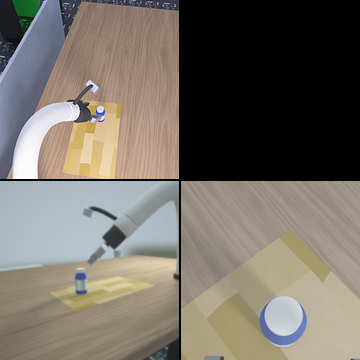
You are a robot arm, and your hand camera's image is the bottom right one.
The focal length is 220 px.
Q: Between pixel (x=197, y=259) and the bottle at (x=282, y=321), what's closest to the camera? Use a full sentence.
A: Depth-wise, of pixel (x=197, y=259) and the bottle at (x=282, y=321), the nearer is the bottle at (x=282, y=321).
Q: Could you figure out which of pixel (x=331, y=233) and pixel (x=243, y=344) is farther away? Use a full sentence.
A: Of the pair pixel (x=331, y=233) and pixel (x=243, y=344), the one farther out is pixel (x=331, y=233).
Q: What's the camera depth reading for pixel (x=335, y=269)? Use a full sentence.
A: Pixel (x=335, y=269) has a depth from the camera of 11.2 inches.
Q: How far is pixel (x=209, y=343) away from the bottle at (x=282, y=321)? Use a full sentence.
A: From pixel (x=209, y=343) to the bottle at (x=282, y=321) it is 4.8 inches.
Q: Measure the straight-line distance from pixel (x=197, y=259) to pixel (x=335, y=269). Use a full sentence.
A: The distance separating pixel (x=197, y=259) and pixel (x=335, y=269) is roughly 7.0 inches.
